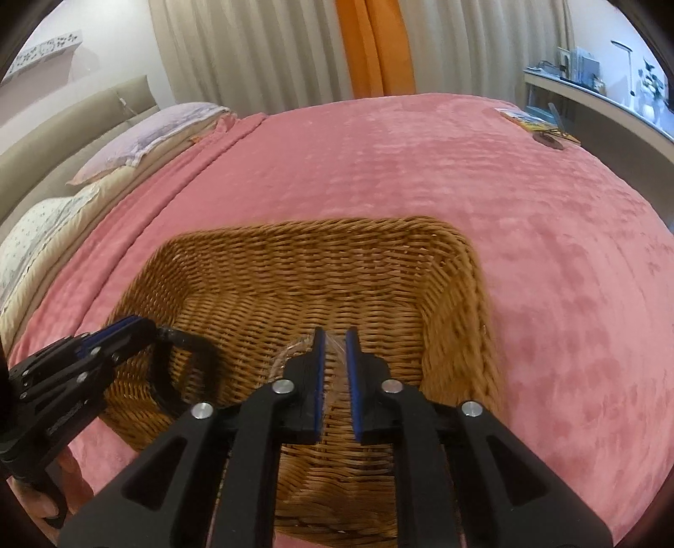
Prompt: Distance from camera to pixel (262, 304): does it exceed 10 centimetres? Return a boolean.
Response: True

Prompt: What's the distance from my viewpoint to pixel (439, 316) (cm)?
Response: 15.3

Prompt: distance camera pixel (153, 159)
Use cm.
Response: 64.5

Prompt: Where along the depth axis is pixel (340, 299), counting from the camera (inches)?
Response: 8.1

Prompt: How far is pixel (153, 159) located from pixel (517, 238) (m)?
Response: 0.967

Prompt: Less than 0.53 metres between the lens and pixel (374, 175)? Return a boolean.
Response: True

